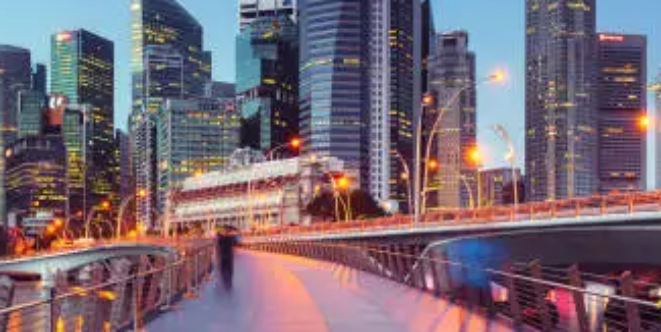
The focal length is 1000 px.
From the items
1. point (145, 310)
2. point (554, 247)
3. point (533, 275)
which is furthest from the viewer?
point (554, 247)

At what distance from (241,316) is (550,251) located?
4647cm

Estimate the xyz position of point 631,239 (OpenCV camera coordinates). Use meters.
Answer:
(15.36, 3.71, 53.46)

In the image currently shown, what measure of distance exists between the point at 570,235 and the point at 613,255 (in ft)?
8.41

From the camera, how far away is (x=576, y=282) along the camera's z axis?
13.4 m

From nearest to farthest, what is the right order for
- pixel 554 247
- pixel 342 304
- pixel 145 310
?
pixel 145 310 → pixel 342 304 → pixel 554 247

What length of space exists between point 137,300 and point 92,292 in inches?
112

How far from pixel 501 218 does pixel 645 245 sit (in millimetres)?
12302

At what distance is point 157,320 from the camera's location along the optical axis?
765 inches

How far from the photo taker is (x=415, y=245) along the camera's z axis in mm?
81315

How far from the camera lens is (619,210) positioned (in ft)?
170

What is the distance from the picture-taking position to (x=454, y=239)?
68359 mm

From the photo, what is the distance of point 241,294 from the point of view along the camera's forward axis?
27785 mm

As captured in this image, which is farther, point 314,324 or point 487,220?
point 487,220

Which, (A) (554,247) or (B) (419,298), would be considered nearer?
(B) (419,298)

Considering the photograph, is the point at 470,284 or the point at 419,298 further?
the point at 419,298

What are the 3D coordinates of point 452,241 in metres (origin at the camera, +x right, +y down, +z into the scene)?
(8.33, 5.15, 70.59)

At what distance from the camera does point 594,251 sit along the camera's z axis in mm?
60213

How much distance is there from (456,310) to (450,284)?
421 cm

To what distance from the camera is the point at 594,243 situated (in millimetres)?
58409

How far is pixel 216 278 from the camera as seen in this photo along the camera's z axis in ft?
125

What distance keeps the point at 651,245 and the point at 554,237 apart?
9106 mm

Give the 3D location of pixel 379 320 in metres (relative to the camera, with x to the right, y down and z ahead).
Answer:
(0.90, 2.92, 19.34)
